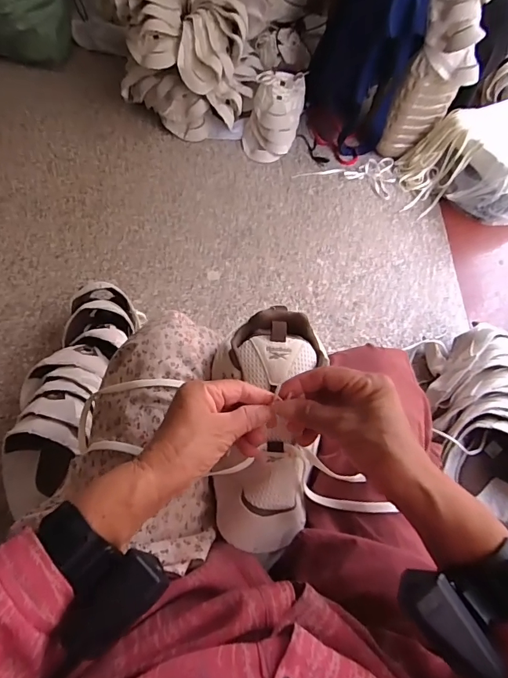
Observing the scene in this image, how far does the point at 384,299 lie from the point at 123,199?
0.754m

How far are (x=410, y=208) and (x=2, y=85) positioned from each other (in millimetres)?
1404

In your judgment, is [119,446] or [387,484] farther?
[119,446]

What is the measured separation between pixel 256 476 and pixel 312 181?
1054 mm

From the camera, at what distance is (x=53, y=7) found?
1.307m

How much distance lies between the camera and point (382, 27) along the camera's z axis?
1.031 metres

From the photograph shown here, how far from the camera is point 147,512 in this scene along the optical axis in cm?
30.4

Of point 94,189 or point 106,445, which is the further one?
point 94,189

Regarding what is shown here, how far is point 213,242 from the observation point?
3.566 feet

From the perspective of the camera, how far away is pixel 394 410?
32.6 cm

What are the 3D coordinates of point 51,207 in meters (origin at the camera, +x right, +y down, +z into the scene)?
(-0.563, -0.365, 1.097)

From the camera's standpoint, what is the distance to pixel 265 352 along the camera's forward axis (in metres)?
0.414

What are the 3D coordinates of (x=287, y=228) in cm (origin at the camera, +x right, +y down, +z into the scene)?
(9.1, -30.3, 113.1)

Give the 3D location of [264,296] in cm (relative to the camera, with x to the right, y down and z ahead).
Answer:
(2.3, -10.6, 101.4)

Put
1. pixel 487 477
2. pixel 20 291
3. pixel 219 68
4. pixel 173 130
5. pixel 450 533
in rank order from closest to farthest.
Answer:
1. pixel 450 533
2. pixel 487 477
3. pixel 20 291
4. pixel 219 68
5. pixel 173 130

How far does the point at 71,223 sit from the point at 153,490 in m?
0.978

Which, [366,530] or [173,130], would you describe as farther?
[173,130]

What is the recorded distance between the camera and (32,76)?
4.506 feet

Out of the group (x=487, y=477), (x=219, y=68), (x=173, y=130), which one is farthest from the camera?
(x=173, y=130)

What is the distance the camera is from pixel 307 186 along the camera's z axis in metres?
1.224

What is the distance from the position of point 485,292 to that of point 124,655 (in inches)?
44.34

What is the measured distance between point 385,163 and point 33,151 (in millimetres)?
1081

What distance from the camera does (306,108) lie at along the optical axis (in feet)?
4.374
